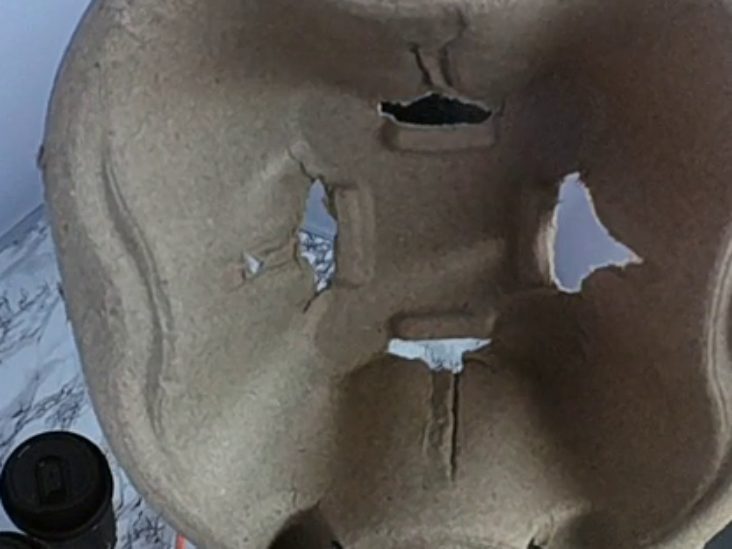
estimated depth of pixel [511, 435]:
9.5 cm.
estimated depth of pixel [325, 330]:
10.7 cm.
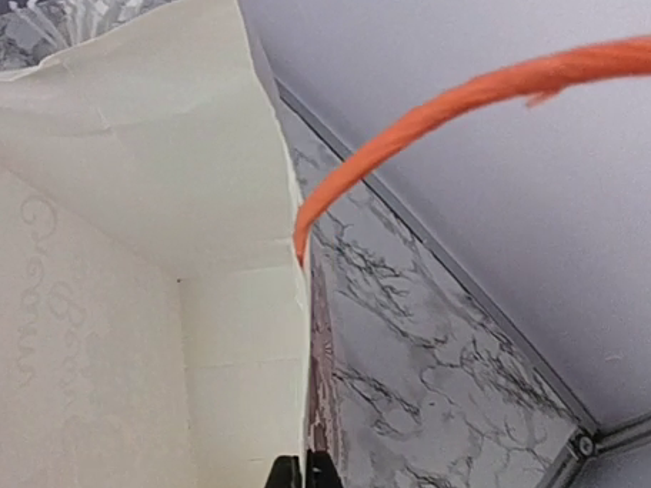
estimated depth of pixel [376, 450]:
49.1 cm.
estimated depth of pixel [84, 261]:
20.7 cm.
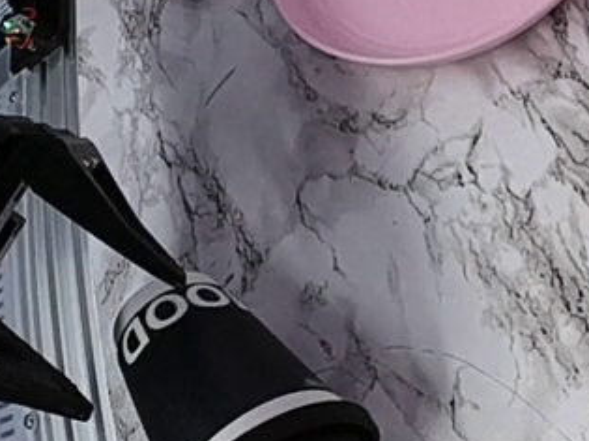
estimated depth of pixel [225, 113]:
37.9 cm.
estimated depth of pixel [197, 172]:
37.6 cm.
